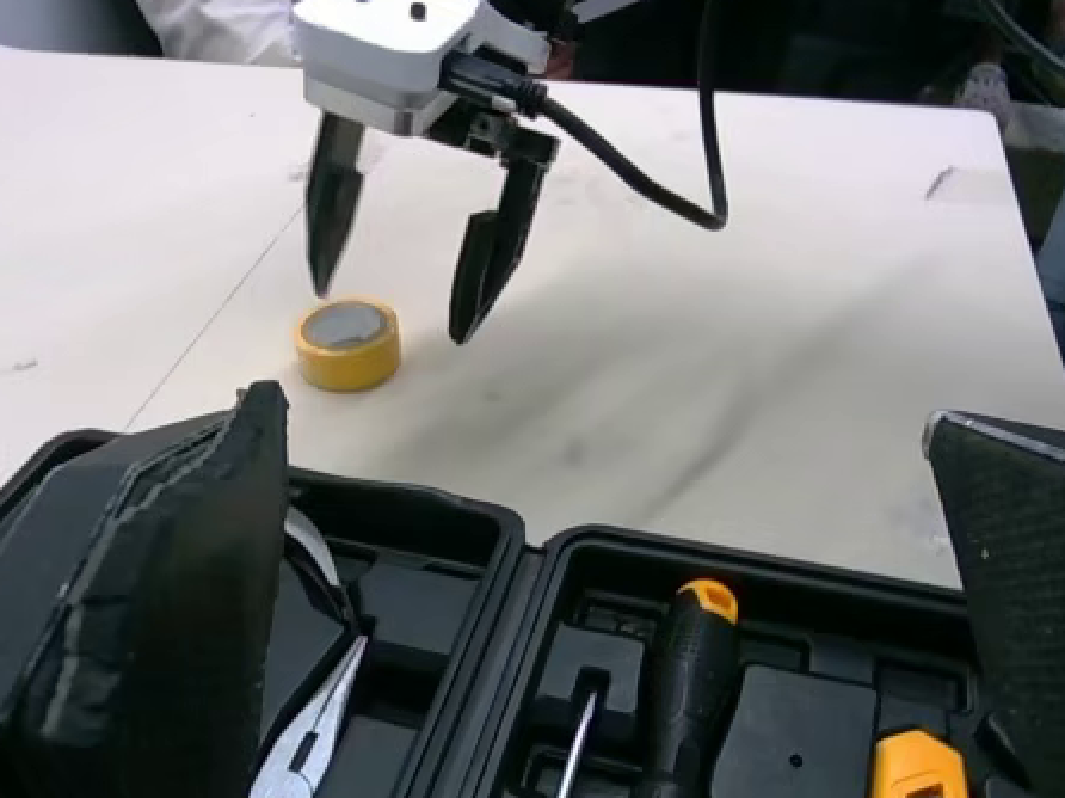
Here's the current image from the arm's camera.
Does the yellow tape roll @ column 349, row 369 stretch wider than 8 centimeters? No.
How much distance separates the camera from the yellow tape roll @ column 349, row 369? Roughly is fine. Maybe 40 centimeters.
